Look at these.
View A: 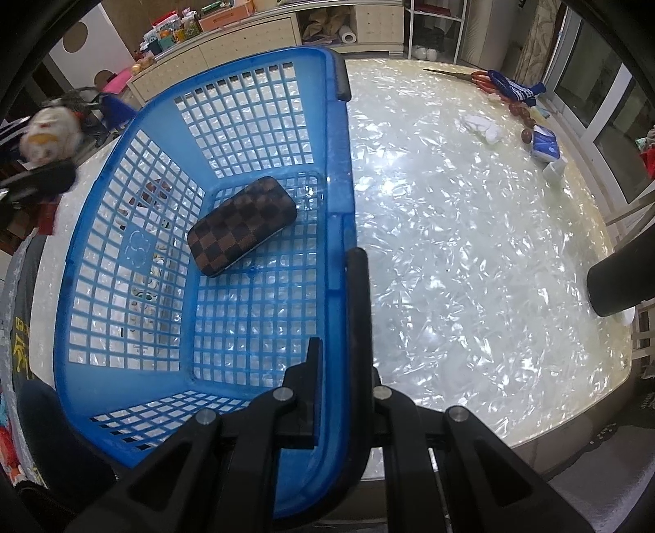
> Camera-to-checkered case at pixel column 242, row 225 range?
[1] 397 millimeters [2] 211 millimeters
2
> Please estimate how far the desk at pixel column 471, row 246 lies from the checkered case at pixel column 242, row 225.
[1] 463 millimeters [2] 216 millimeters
2
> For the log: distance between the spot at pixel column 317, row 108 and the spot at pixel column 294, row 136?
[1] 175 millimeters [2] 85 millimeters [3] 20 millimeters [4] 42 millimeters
4
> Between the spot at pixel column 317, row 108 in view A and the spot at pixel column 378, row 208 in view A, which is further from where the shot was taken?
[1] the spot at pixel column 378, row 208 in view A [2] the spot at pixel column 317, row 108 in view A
1
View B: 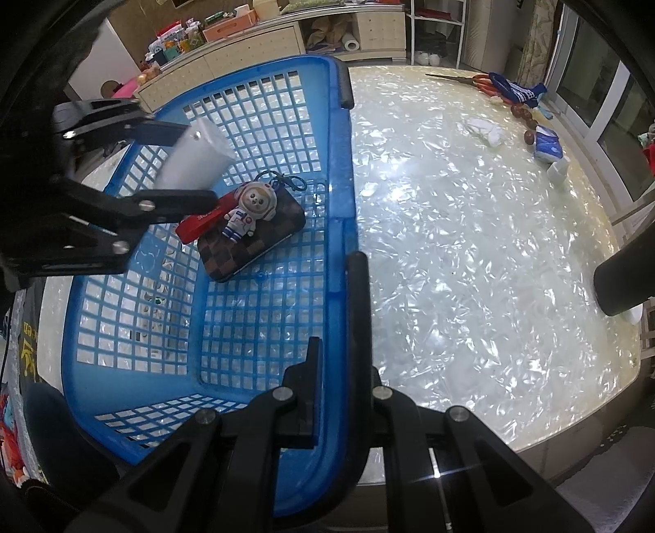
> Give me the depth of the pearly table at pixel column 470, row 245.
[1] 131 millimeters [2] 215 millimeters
2
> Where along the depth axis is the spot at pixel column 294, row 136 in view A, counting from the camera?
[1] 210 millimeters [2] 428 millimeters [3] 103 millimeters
1
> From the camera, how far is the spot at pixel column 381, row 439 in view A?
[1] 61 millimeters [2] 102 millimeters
1
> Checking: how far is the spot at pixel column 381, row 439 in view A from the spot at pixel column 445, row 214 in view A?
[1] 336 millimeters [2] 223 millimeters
2
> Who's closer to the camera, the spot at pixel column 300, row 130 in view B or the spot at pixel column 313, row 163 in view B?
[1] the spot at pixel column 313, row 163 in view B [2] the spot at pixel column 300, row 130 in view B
2
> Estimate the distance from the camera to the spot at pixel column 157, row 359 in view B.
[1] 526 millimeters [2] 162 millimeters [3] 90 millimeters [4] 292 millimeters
2
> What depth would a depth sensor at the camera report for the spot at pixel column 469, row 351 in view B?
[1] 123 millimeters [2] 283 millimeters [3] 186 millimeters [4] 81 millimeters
3
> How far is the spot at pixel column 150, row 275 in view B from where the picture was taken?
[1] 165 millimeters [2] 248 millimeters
1
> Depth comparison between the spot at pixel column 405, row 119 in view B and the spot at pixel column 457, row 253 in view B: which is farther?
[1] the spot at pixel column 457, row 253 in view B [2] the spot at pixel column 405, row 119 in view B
2
